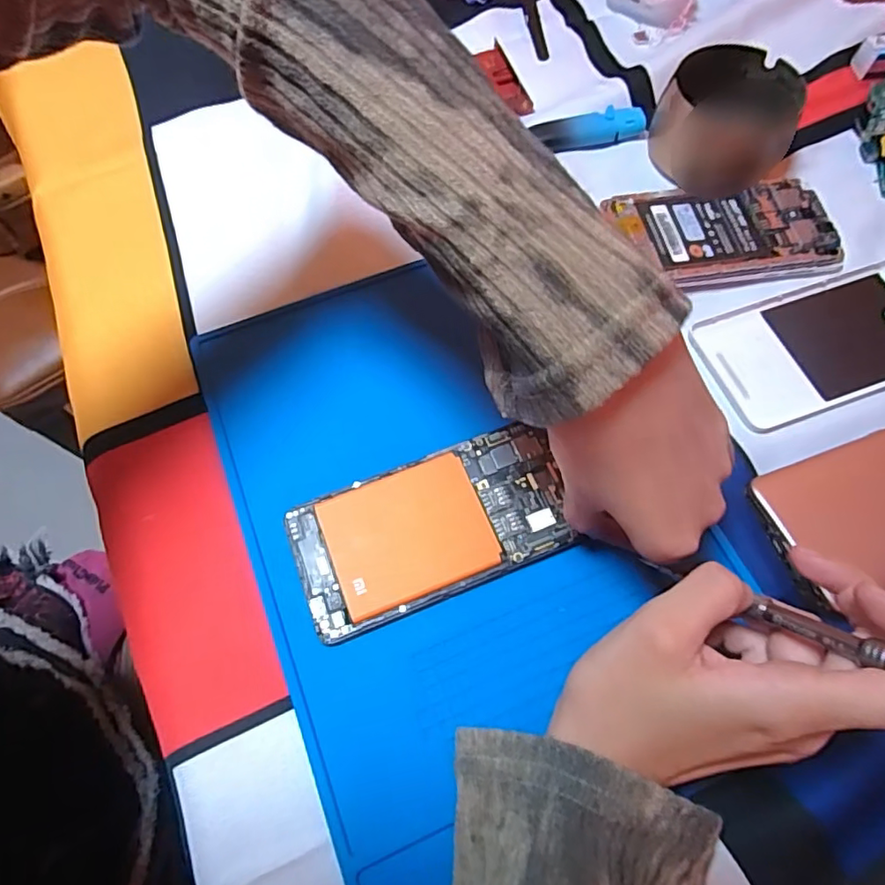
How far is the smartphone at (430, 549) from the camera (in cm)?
28.7
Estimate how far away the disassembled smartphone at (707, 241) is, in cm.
35.7
